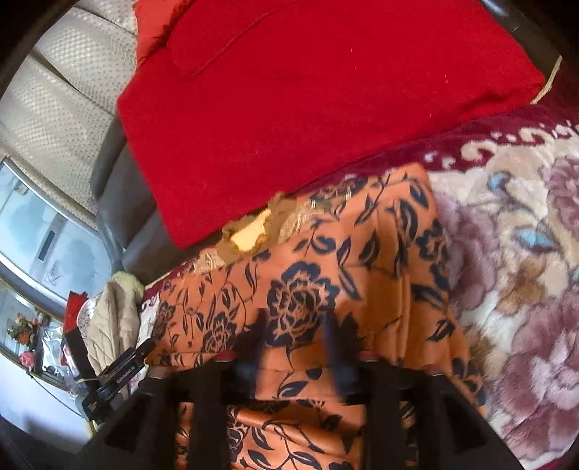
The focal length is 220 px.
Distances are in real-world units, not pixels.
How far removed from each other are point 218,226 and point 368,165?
0.280 meters

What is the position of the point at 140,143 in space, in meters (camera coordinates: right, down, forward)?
(-0.358, -0.258, 0.391)

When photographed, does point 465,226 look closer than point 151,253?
Yes

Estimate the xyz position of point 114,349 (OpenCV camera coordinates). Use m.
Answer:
(-0.462, 0.254, 0.404)

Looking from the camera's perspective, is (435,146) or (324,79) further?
(324,79)

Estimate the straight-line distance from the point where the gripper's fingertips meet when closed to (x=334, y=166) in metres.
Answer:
0.239

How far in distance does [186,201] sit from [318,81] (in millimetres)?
322

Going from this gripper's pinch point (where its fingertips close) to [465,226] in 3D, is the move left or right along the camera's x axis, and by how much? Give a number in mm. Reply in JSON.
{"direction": "right", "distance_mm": 132}

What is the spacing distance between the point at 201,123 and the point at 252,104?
0.361 feet

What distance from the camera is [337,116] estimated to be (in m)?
0.265

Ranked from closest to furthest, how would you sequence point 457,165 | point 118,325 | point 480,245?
point 480,245 → point 457,165 → point 118,325

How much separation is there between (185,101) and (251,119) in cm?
16.5

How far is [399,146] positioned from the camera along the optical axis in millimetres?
238

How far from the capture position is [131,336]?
0.458 metres

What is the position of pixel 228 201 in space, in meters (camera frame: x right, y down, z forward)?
(-0.111, -0.089, 0.372)

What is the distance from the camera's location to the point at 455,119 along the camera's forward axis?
0.197 m

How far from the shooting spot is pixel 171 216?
428 mm

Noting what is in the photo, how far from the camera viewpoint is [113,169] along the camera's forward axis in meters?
0.508

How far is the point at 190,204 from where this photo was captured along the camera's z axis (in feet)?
1.307

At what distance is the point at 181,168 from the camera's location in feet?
1.250

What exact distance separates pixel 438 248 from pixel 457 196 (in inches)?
2.96

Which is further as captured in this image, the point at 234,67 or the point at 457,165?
the point at 234,67

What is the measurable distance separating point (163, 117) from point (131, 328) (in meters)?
0.541

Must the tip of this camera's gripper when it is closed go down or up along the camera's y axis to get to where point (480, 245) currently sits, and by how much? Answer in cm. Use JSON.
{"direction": "up", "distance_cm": 4.2}

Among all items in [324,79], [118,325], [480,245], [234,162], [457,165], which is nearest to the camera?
[480,245]

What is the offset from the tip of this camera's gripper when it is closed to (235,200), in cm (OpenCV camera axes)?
(-9.8, -12.5, 23.9)

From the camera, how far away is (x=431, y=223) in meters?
0.122
